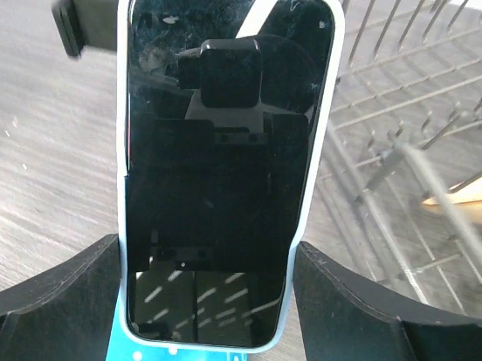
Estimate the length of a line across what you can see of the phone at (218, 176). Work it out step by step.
Physical size ≈ 7.3 cm
Edges: (118, 176), (315, 176)
Size in pixels = 315 − 118 = 197 px
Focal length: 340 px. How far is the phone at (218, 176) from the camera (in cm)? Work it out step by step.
Distance from the camera = focal length × physical size ÷ size in pixels = 340 × 7.3 ÷ 197 = 12.6 cm
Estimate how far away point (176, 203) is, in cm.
13.0
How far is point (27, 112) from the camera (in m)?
0.419
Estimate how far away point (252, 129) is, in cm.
12.1
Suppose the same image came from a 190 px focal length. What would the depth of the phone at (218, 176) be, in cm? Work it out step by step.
Distance from the camera = focal length × physical size ÷ size in pixels = 190 × 7.3 ÷ 197 = 7.0 cm
